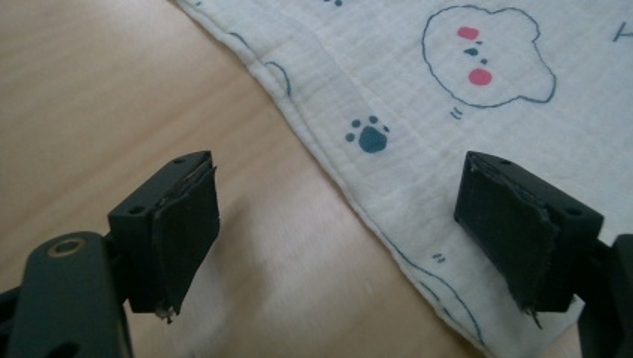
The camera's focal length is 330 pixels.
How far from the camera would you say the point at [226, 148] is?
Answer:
It's roughly 12 centimetres from the lens.
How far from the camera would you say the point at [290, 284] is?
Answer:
It's roughly 10 centimetres from the lens.
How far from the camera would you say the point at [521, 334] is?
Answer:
It's roughly 8 centimetres from the lens.
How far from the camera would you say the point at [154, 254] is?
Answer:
It's roughly 6 centimetres from the lens.
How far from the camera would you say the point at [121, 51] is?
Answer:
It's roughly 15 centimetres from the lens.
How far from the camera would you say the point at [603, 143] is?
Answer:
It's roughly 10 centimetres from the lens.
